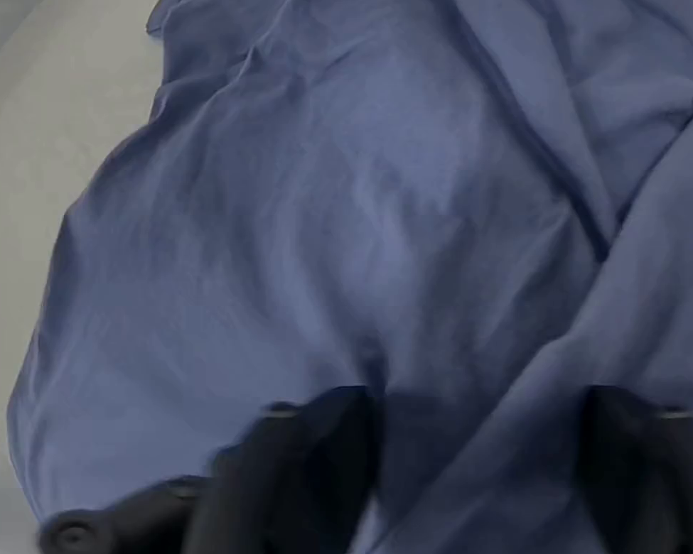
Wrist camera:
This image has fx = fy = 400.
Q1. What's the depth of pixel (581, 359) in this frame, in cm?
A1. Somewhere near 10.1 cm.

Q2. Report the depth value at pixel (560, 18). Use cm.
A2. Around 13.3 cm.

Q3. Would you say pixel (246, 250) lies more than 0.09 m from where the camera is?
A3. yep

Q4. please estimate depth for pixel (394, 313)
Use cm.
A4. It's 12.8 cm away.

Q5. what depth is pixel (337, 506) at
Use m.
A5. The depth is 0.097 m.

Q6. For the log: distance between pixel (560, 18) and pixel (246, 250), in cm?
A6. It comes to 16.5 cm.

